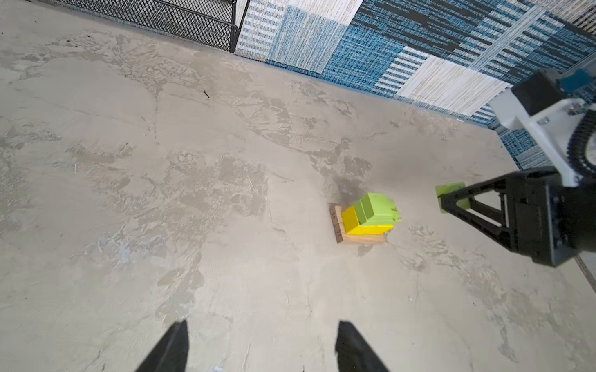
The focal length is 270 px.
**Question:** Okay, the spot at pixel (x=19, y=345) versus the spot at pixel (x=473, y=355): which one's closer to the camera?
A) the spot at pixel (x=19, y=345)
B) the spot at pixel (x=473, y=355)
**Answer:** A

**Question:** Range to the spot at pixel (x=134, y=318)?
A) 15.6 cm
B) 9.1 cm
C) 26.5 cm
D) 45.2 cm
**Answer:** C

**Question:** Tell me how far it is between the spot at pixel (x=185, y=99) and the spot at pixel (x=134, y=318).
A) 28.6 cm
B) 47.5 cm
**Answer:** A

